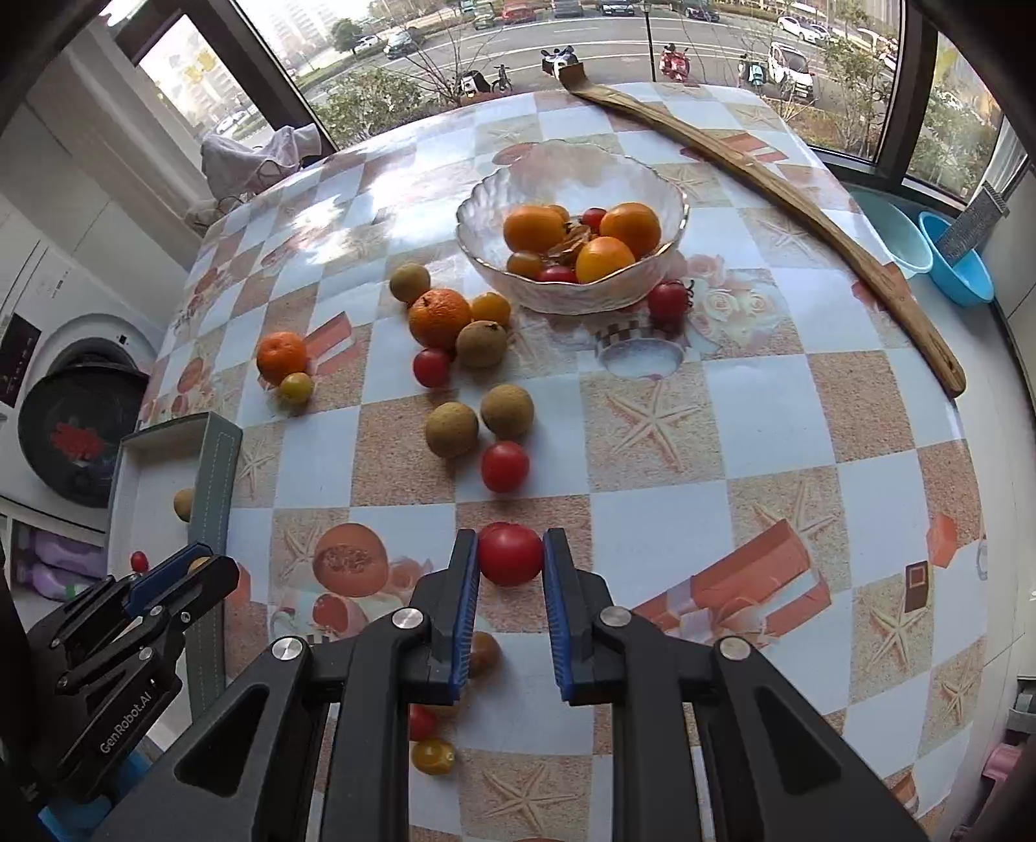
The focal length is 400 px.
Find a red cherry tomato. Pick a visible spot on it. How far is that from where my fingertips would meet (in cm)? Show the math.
Where the fingertips would meet: at (511, 552), depth ≈ 12.9 cm
Red cherry tomato: at (509, 548), depth ≈ 11.1 cm
Forward = object depth - fingertip depth = 11.1 - 12.9 = -1.8 cm
Right of the fingertips ≈ -0.1 cm
Down from the fingertips ≈ -0.6 cm
Distance = √(forward² + right² + down²) = √((-1.8)² + (-0.1)² + (-0.6)²) = 1.9 cm
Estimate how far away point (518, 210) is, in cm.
20.8
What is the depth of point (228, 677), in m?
0.20
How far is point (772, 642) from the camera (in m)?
0.13
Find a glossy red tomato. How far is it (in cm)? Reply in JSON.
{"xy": [667, 302], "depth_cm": 18.6}
